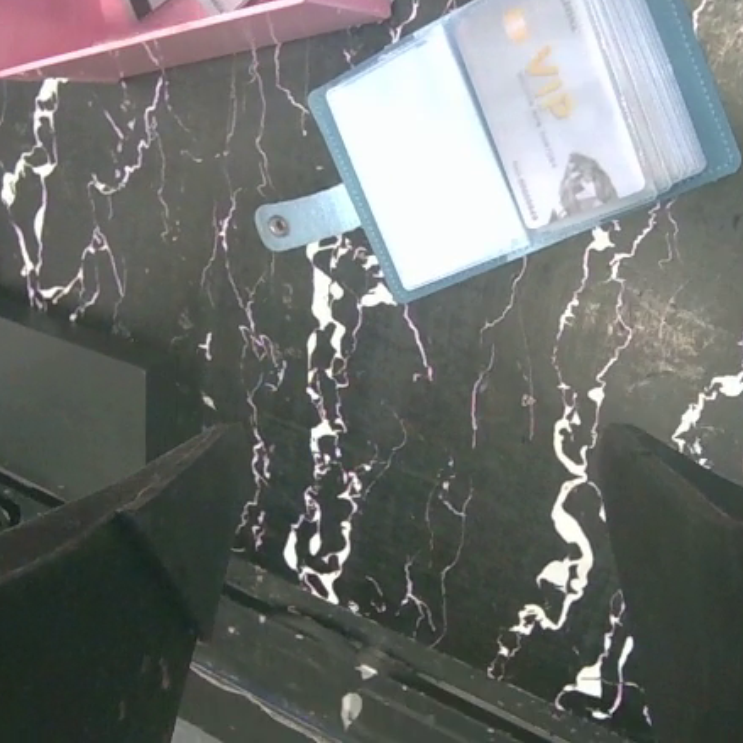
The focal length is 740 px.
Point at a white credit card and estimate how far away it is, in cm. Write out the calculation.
Position in the image: (527, 41)
Edges: (483, 113), (608, 71)
Size in the image = √((608 - 483)² + (113 - 71)²) = 132 px
True size ≈ 5.2 cm
Distance from the camera = focal length · true size / size in the image = 740 · 5.2 / 132 = 29.2 cm
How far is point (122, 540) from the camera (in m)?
0.090
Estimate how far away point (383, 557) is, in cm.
40.2
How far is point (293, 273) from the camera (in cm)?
37.2
